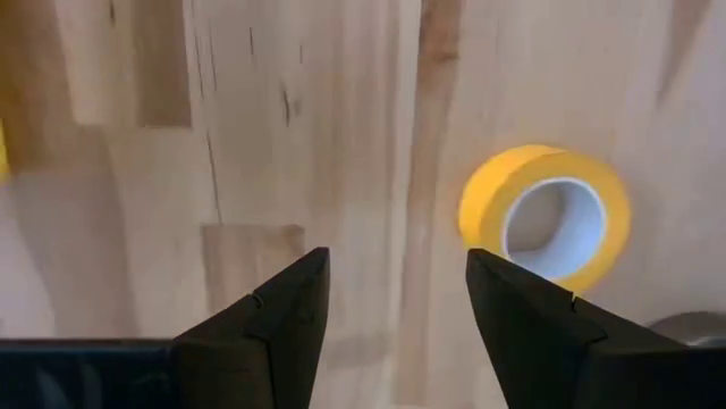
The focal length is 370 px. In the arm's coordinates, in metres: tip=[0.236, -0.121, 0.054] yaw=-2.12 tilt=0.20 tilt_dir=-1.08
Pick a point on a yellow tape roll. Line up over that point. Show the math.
Yellow tape roll: at (573, 260)
Spot straight below the gripper: (376, 228)
Offset right in the image ≈ 0.088 m
Offset up in the image ≈ -0.015 m
Image right, in the arm's axes = (cos(yaw), sin(yaw)) = (cos(-2.12), sin(-2.12)) = (-0.522, -0.853)
Image up, in the arm's axes = (-sin(yaw), cos(yaw)) = (0.853, -0.522)
Move = offset right × image right + offset up × image up = 0.088 × (-0.522, -0.853) + (-0.015) × (0.853, -0.522) = (-0.059, -0.067) m
Goal = tip + move = (0.236, -0.121) + (-0.059, -0.067) = (0.177, -0.188) m
Length of the move = √((-0.059)² + (-0.067)²) = 0.089 m
Already lined up (within 0.02 m)? 0.089 ≥ 0.02, so no
